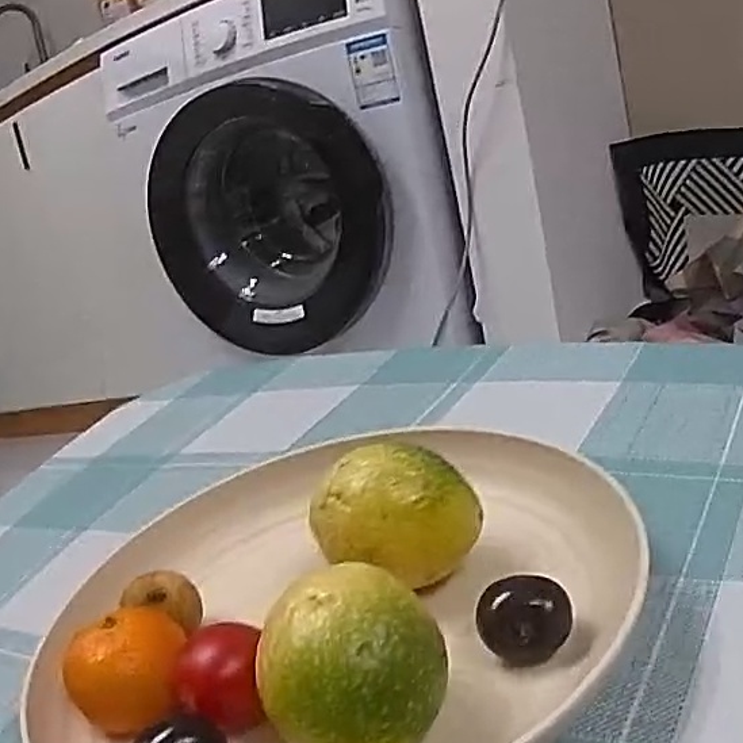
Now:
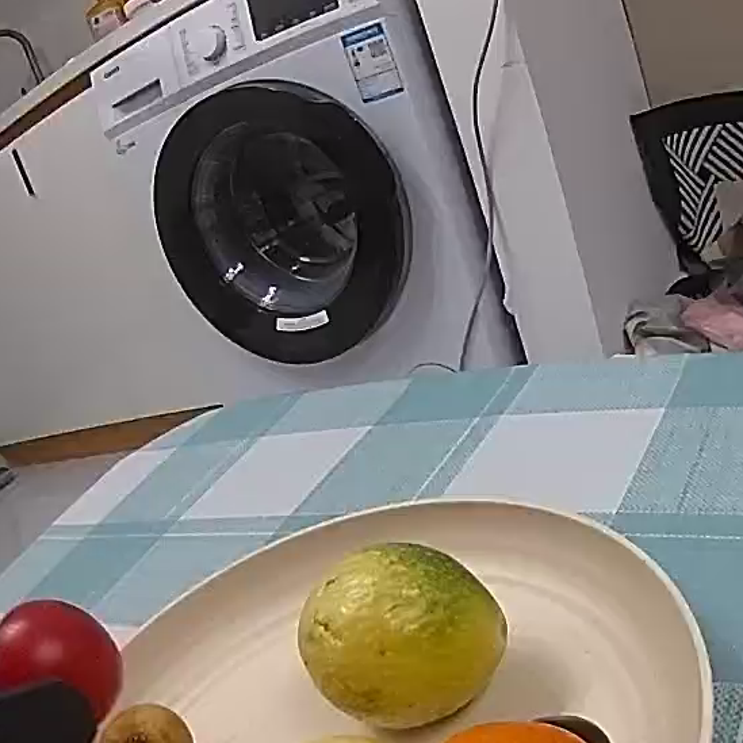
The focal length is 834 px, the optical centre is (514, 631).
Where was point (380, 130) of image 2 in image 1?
[374, 137]
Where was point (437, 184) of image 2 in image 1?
[422, 193]
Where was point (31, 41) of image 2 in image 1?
[40, 18]
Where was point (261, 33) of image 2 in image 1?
[270, 32]
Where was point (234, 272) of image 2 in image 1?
[218, 261]
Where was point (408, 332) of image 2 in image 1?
[380, 331]
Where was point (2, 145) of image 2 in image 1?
[4, 117]
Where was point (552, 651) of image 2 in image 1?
[516, 546]
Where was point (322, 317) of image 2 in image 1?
[298, 312]
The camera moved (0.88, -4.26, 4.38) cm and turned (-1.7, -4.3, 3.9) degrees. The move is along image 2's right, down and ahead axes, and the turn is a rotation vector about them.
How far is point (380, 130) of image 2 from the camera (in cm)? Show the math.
In image 1: (374, 137)
Lens distortion: too large to triangulate
Estimated depth ~ 97.8 cm
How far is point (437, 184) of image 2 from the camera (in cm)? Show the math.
In image 1: (422, 193)
Lens distortion: too large to triangulate
Estimated depth ~ 101.9 cm
